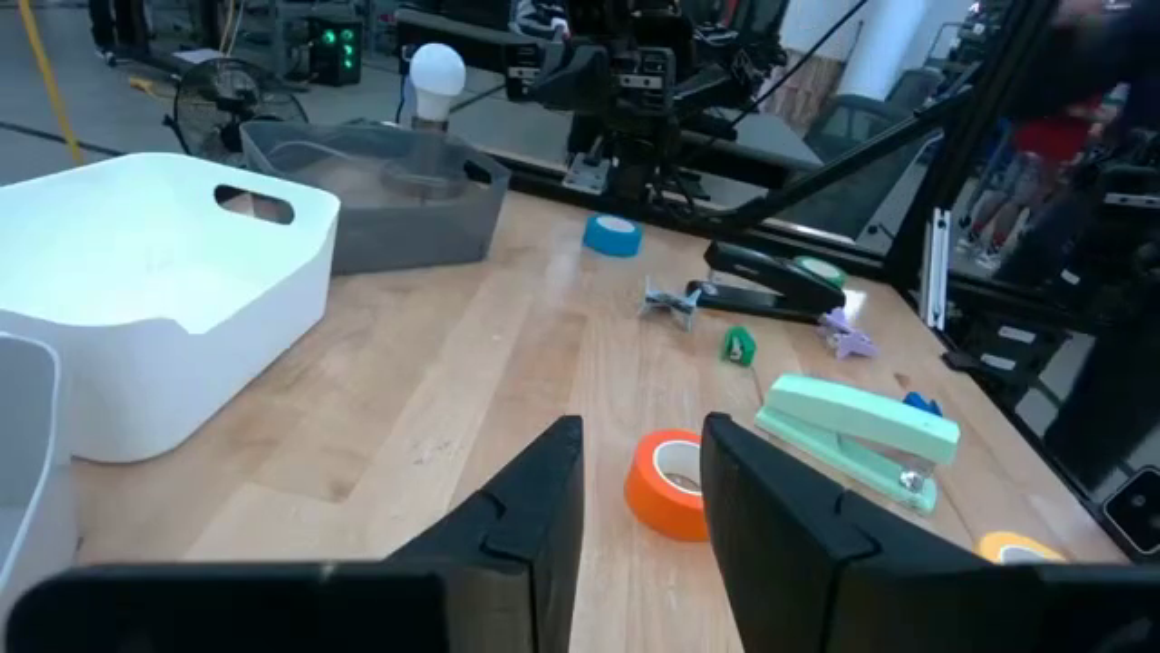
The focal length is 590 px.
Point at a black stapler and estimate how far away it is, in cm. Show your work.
Location: (803, 298)
Edge pixels: (762, 316), (771, 255)
Span in pixels = √((771 − 762)² + (316 − 255)²) = 62 px
Real span ≈ 5.8 cm
Depth = focal length × real span ÷ span in pixels = 590 × 5.8 ÷ 62 = 55.2 cm
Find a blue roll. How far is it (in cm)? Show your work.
Location: (613, 236)
Edge pixels: (585, 229), (640, 242)
Span in pixels = √((640 − 585)² + (242 − 229)²) = 57 px
Real span ≈ 5.9 cm
Depth = focal length × real span ÷ span in pixels = 590 × 5.9 ÷ 57 = 61.1 cm
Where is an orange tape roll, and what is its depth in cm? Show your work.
Location: (662, 487)
Edge pixels: (660, 432), (668, 535)
Span in pixels = √((668 − 660)² + (535 − 432)²) = 103 px
Real span ≈ 5.7 cm
Depth = focal length × real span ÷ span in pixels = 590 × 5.7 ÷ 103 = 32.7 cm
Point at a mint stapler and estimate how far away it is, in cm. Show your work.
Location: (867, 434)
Edge pixels: (841, 471), (875, 395)
Span in pixels = √((875 − 841)² + (471 − 395)²) = 83 px
Real span ≈ 5.4 cm
Depth = focal length × real span ÷ span in pixels = 590 × 5.4 ÷ 83 = 38.4 cm
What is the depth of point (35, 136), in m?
2.62
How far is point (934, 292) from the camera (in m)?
0.67
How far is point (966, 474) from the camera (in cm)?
41.4
